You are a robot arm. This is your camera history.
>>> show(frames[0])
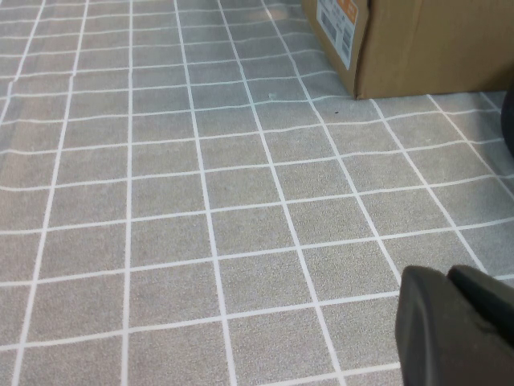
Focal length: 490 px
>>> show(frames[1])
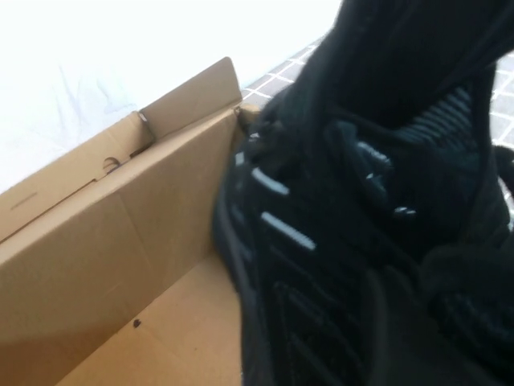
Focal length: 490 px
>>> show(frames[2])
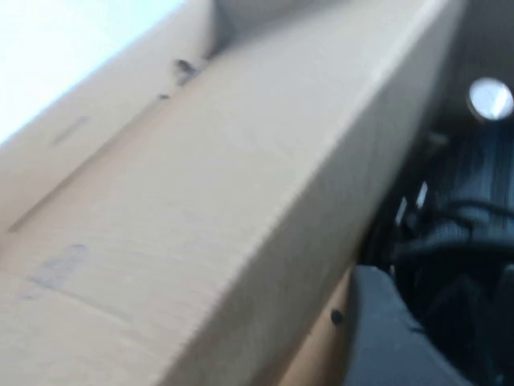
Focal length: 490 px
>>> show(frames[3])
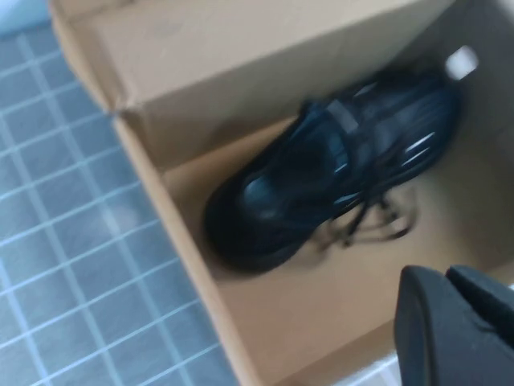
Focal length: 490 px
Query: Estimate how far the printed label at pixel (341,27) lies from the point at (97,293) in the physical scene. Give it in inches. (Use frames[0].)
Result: Straight line: 11.4 in.
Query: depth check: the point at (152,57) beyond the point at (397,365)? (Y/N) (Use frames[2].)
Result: Y
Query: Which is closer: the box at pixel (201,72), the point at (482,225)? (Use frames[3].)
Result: Pretty sure it's the box at pixel (201,72).
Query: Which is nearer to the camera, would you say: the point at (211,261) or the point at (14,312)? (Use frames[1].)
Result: The point at (14,312), by the look of it.
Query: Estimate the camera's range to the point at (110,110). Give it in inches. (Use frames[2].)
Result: The point at (110,110) sits about 12.5 in away.
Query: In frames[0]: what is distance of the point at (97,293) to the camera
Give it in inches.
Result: Its depth is about 10.2 in.
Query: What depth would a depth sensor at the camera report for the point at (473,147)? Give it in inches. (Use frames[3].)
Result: 18.4 in, roughly.
